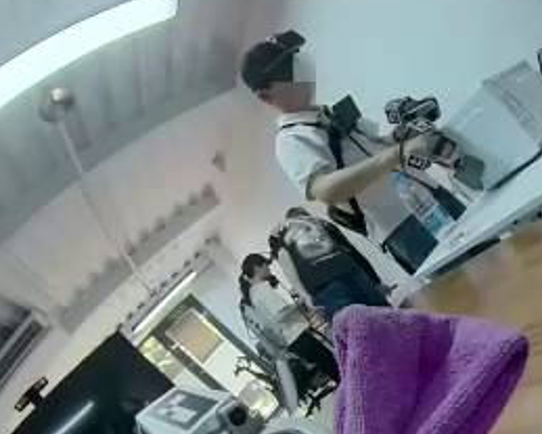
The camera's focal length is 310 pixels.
Q: Give the range difference of the surface at (157, 248) relative to the surface at (484, 191). Give it in cm.
A: From the camera, the surface at (157, 248) is more distant than the surface at (484, 191) by 353.7 centimetres.
Q: Tell me how far it is between the surface at (157, 248) and the surface at (199, 302). Give it in cm.
A: The distance separating the surface at (157, 248) and the surface at (199, 302) is roughly 125.1 centimetres.
Q: Can you see whether the surface at (157, 416) or the surface at (199, 302) is farther from the camera?
A: Of the surface at (157, 416) and the surface at (199, 302), the one sitting further away is the surface at (199, 302).
Q: is the camera less than 13 centimetres away from the surface at (404, 359)
Return a boolean.
A: true
Q: Give the depth of the surface at (473, 330) relative to the camera. Give it in cm.
A: The distance from the camera to the surface at (473, 330) is 8.3 centimetres.
Q: How far into the scene is the surface at (430, 418), counting from the camera (cm)?
A: The scene depth at the surface at (430, 418) is 7.2 centimetres.
